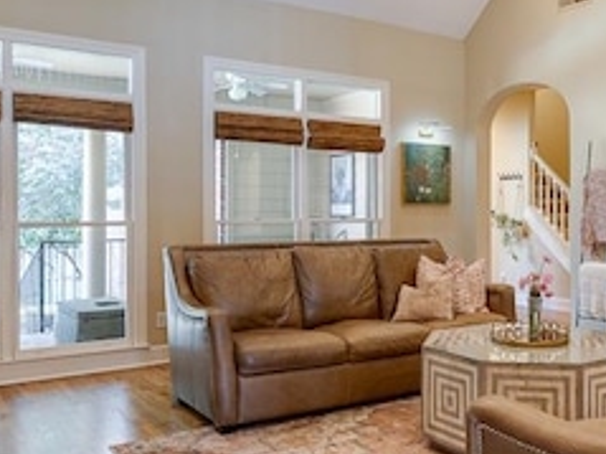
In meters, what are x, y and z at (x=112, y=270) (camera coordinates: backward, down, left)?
(-5.83, 0.32, 1.39)

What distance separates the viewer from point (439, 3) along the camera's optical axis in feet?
22.4

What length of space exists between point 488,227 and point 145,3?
12.9ft

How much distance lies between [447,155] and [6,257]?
13.4 ft

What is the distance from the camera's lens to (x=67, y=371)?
560 cm

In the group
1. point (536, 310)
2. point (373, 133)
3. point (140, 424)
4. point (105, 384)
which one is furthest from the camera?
point (373, 133)

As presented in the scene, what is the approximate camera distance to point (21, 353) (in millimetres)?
5472

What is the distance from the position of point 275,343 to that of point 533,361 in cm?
153

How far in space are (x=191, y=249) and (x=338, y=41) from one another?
287cm

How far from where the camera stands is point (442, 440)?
3424 mm

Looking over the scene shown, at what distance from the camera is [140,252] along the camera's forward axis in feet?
19.2

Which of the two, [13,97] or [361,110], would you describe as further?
[361,110]

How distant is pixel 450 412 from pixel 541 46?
419 cm

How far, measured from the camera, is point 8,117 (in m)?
5.39

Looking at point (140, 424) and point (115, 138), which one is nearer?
point (140, 424)

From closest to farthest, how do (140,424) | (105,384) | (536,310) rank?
(536,310) → (140,424) → (105,384)

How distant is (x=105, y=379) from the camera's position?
5452 millimetres

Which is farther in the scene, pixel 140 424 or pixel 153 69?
pixel 153 69

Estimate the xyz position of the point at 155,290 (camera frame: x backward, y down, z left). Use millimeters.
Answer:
(-5924, 493, 1091)

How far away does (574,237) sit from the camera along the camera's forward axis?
5828mm

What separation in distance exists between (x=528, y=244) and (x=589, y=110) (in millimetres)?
2026

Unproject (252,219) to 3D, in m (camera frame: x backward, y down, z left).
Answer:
(-6.35, -0.07, 0.38)

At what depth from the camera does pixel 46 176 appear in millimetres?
5569
